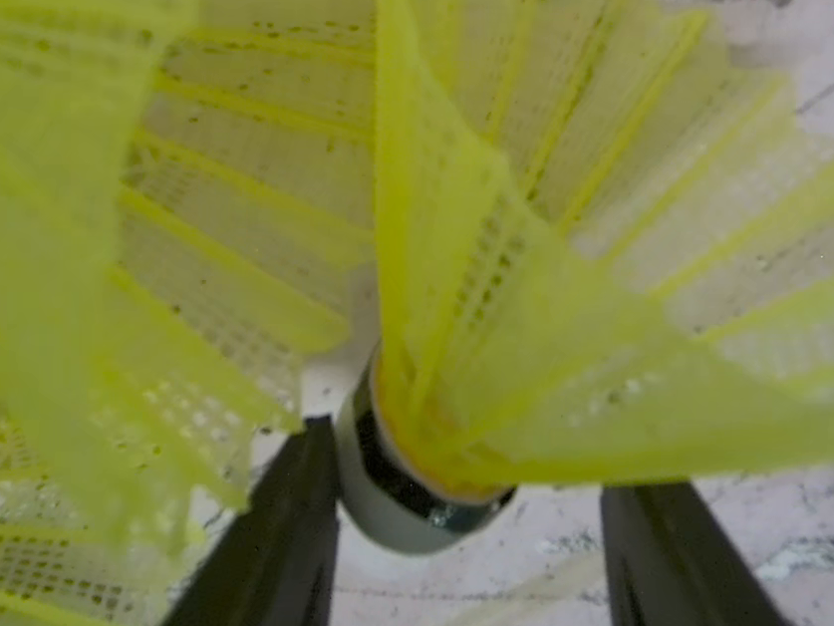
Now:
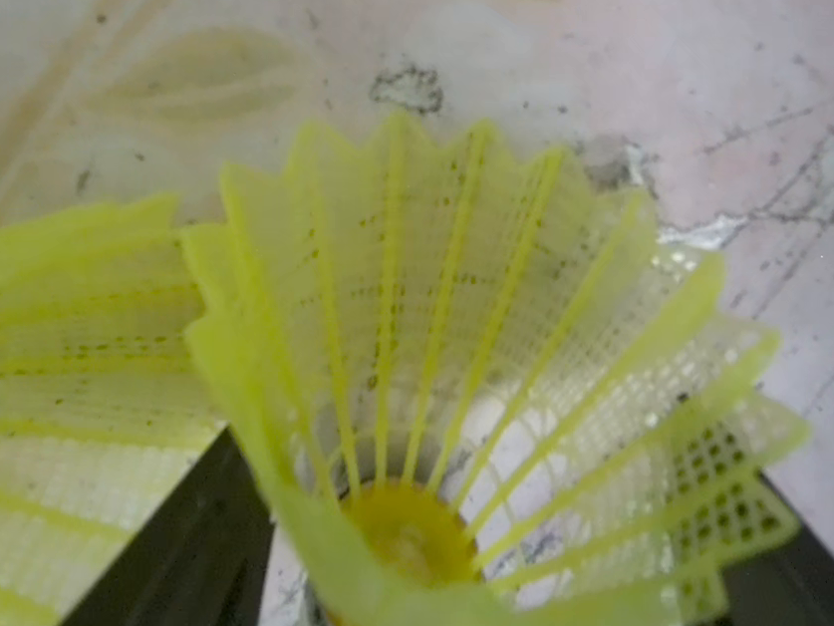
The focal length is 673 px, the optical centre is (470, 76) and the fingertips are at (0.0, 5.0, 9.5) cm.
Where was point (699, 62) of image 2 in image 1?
out of view
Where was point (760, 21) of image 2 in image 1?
out of view
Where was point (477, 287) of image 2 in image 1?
[696, 5]
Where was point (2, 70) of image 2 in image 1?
out of view
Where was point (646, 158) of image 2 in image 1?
out of view
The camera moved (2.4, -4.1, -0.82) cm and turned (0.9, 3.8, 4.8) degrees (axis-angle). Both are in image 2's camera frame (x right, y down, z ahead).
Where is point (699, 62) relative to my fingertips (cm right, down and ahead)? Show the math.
Same point in image 1: out of view, so can't triangulate
Estimated depth ≈ 9.9 cm
Right of the camera = (x − centre x) × depth / focal length = (699 − 470) × 9.9 / 673 = 3.4 cm
Down from the camera = (y − centre y) × depth / focal length = (62 − 76) × 9.9 / 673 = -0.2 cm
Offset = (right, down, depth) − fingertips = (3.4, -0.2, 9.9) − (0.0, 5.0, 9.5) = (3.4, -5.2, 0.4) cm
If I closed now, would that point be between the fingertips? no
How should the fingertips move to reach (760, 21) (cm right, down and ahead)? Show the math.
Same point in image 1: out of view, so can't triangulate
Estimated depth ≈ 9.8 cm
Right of the camera = (x − centre x) × depth / focal length = (760 − 470) × 9.8 / 673 = 4.2 cm
Down from the camera = (y − centre y) × depth / focal length = (21 − 76) × 9.8 / 673 = -0.8 cm
Offset = (right, down, depth) − fingertips = (4.2, -0.8, 9.8) − (0.0, 5.0, 9.5) = (4.2, -5.8, 0.3) cm
If I closed now, would that point be between the fingertips? no
